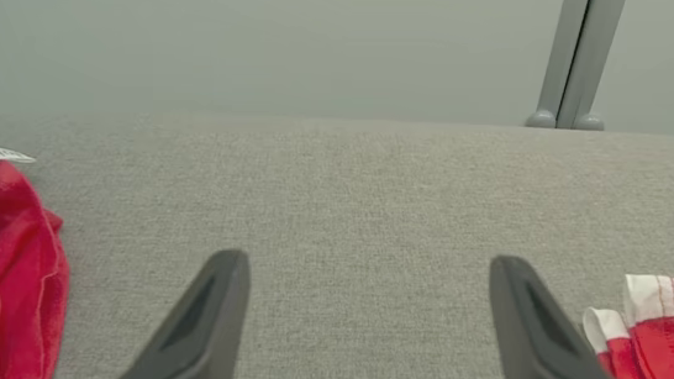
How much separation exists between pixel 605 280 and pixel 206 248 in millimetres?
188

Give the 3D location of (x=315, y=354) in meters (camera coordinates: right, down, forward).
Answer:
(-0.009, 0.064, 0.231)

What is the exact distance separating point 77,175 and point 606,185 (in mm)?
309

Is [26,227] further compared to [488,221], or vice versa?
[488,221]

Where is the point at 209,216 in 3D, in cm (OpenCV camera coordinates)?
(-6.5, 1.4, 30.9)

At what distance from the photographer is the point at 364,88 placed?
0.787 m

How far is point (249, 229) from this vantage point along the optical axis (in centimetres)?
30.2

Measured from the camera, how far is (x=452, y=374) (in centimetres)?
22.6

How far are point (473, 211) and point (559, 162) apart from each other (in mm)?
104

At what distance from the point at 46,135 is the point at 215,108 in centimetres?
40.3

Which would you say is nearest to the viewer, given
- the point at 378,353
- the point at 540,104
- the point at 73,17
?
the point at 378,353

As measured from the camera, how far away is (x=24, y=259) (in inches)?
10.11

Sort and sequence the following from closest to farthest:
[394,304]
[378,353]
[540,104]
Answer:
[378,353], [394,304], [540,104]

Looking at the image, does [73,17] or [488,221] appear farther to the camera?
[73,17]

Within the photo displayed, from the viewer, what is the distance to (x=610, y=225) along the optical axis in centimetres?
32.0

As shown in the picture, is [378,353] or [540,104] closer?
[378,353]

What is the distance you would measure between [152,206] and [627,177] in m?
0.285

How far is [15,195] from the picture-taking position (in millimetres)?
269

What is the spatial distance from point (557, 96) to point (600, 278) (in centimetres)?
56.9

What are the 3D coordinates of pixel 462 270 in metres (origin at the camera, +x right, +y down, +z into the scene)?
(0.058, 0.038, 0.279)

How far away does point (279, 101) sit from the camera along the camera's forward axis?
793 millimetres

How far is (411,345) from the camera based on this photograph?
237 millimetres

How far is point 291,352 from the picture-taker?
0.231 metres
